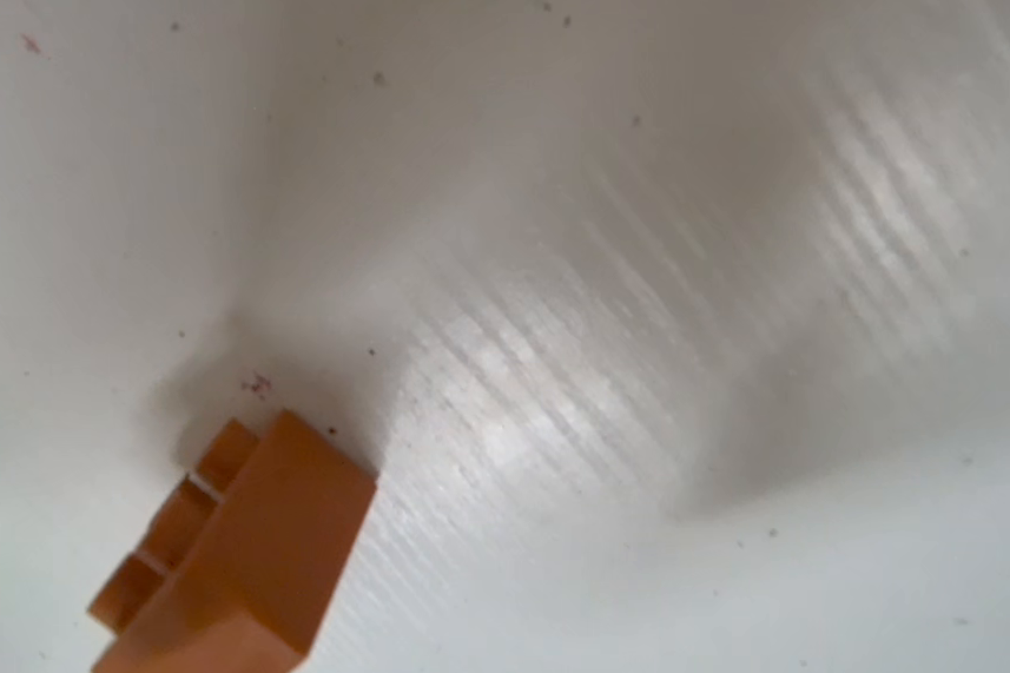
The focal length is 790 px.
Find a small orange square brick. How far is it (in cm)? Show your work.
Pixel: (242, 580)
Opposite edges: (155, 516), (314, 636)
Apparent span = sqrt((314 - 155)^2 + (636 - 516)^2) = 199 px
Actual span ≈ 2.8 cm
Distance = focal length * actual span / apparent span = 790 * 2.8 / 199 = 11.1 cm
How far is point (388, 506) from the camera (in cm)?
12.8
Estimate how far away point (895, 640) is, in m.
0.12
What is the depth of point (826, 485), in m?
0.11
